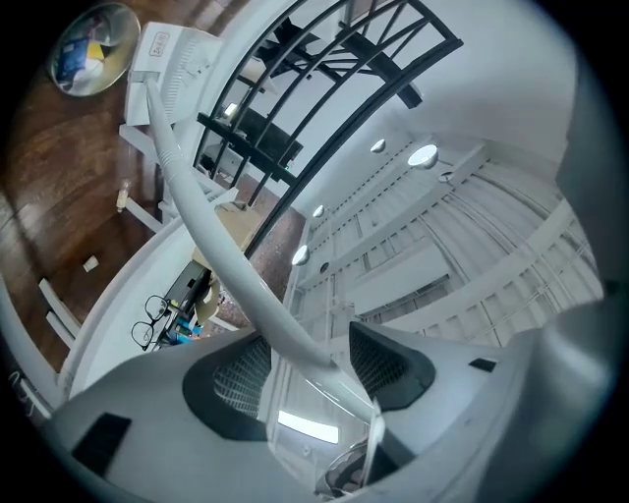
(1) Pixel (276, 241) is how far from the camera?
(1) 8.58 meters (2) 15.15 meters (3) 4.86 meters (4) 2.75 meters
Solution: (3) 4.86 meters
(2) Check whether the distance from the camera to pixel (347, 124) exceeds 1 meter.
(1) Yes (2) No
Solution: (2) No
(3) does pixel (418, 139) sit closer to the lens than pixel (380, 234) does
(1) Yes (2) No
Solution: (2) No
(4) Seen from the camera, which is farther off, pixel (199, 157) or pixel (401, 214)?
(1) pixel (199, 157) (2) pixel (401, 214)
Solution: (2) pixel (401, 214)
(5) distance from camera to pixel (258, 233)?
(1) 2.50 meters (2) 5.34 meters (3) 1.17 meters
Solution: (3) 1.17 meters
